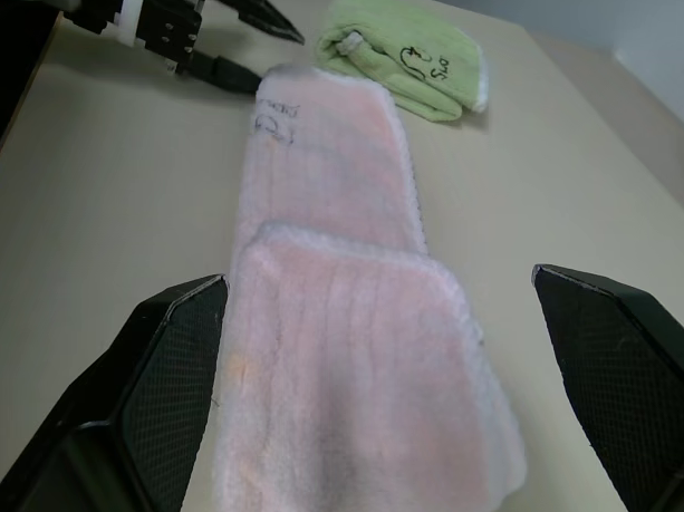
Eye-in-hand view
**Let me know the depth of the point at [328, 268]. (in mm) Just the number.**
228

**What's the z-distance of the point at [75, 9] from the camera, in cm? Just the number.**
28.4

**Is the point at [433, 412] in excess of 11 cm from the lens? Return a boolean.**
true

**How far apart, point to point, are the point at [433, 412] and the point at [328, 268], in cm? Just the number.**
8.6

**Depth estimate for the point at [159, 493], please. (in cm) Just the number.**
6.3

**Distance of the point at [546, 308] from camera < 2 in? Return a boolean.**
false

